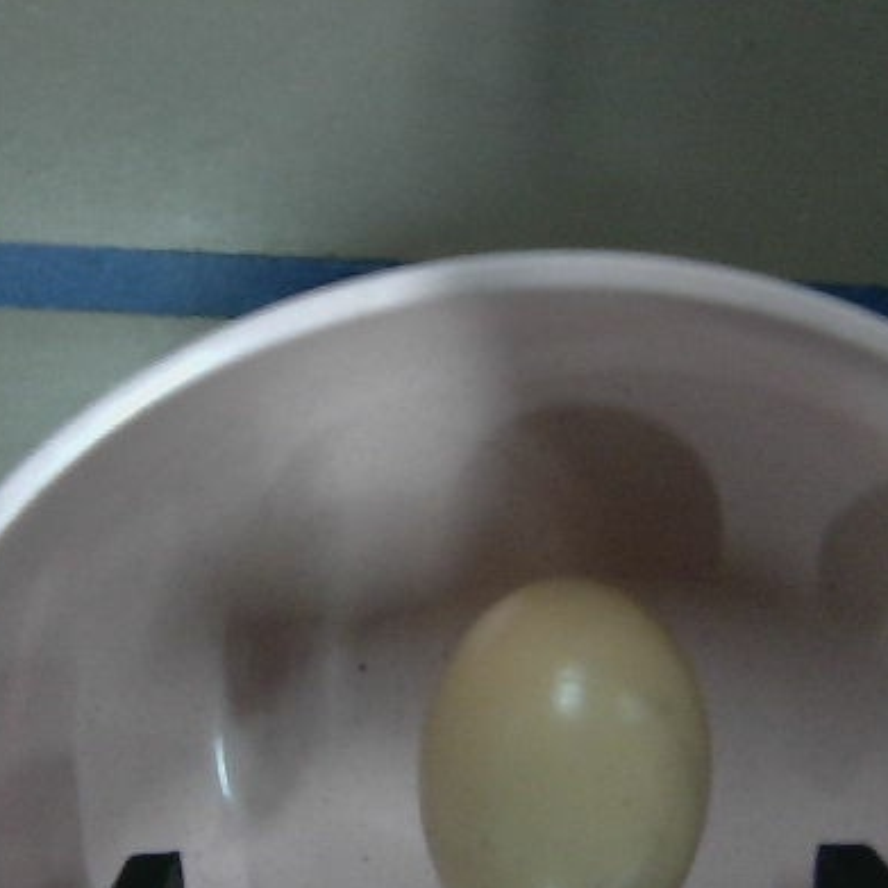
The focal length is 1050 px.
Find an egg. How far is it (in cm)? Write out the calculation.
Pixel: (564, 771)
Edges: (421, 776), (709, 776)
Size in pixels = 709 - 421 = 288 px
True size ≈ 4.1 cm
Distance = focal length * true size / size in pixels = 1050 * 4.1 / 288 = 14.9 cm
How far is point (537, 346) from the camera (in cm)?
13.1
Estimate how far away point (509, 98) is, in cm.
15.6
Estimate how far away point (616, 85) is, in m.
0.16
